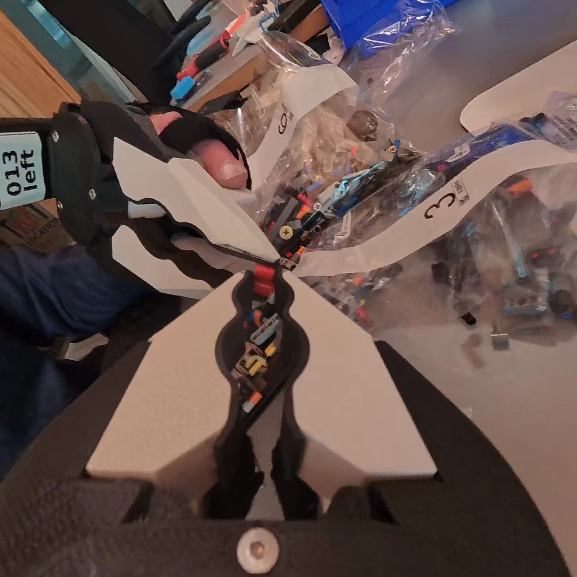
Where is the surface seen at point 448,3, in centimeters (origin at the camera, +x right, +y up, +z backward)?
(19.9, 36.0, -48.4)

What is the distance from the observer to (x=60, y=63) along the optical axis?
3.944 metres

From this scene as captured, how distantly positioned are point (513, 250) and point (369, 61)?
294mm

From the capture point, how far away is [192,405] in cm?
7.3

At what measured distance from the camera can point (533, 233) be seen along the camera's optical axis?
224 mm

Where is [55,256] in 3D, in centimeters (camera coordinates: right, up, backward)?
(-27.9, 3.8, -40.1)

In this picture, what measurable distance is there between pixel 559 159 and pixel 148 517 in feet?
0.729

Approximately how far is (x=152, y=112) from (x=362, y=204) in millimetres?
178

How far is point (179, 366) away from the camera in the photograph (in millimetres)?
83

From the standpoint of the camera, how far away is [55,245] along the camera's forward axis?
2.733 metres

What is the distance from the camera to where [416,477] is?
63mm

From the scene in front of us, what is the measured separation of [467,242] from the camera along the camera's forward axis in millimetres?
241

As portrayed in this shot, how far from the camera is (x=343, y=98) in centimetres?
34.2

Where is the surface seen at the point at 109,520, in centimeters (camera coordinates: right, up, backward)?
(-2.9, -3.7, -5.2)

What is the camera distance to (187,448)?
0.209ft

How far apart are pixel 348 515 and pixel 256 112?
1.331ft

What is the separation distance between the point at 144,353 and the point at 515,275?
21.5 cm

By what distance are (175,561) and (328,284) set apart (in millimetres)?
223
